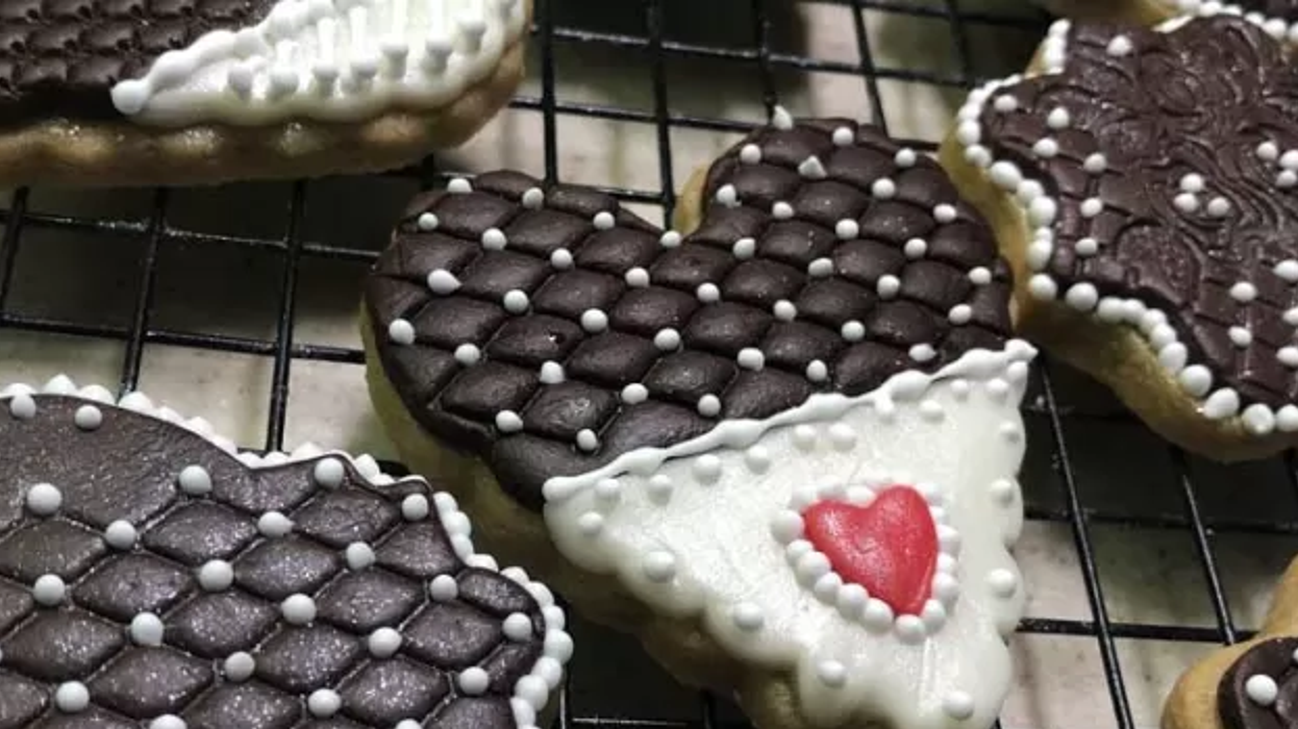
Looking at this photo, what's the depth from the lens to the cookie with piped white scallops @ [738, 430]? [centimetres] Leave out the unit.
26

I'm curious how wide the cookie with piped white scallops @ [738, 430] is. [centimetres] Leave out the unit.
8

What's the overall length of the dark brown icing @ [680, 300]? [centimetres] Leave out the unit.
7

